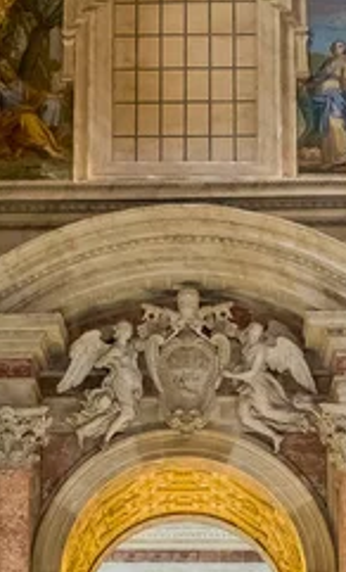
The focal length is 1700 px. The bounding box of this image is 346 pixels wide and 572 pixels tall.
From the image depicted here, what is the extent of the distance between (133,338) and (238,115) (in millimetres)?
3061

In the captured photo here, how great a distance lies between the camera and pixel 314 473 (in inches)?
799

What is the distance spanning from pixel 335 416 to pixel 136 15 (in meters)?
5.77

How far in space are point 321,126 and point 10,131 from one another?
12.3 ft

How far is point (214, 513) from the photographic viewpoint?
2521 cm

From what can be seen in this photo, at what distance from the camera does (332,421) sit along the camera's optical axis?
1948 centimetres

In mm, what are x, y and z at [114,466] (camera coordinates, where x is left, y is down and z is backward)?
(701, 2166, -20435)

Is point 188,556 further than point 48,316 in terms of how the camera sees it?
Yes

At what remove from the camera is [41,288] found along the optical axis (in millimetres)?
19750

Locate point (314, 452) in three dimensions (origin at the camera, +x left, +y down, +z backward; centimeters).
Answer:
(-170, 199, -2043)

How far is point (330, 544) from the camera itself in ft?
65.5

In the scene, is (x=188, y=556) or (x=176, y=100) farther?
(x=188, y=556)

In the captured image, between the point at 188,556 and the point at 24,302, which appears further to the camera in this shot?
the point at 188,556

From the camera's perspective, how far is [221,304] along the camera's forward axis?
66.8ft

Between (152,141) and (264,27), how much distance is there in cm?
194

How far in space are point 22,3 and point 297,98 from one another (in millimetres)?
3574

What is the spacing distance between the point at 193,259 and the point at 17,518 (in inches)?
143

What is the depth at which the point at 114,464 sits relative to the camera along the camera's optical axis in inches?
805

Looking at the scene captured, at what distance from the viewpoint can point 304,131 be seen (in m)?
20.9

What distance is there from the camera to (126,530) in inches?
980

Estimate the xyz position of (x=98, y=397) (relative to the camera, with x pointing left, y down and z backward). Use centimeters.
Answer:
(89, 132, -2025)
